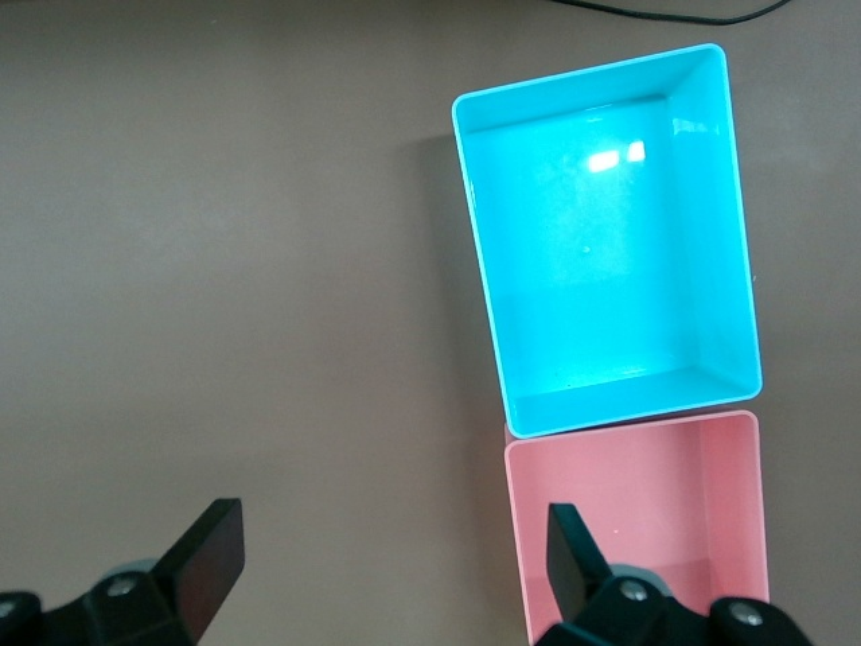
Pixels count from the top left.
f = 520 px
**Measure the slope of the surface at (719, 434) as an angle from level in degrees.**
85°

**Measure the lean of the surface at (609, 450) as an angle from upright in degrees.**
90°

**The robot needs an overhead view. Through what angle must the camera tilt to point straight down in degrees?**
7°

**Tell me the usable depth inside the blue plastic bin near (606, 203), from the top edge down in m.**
0.097 m

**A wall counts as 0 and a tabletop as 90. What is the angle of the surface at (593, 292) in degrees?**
90°

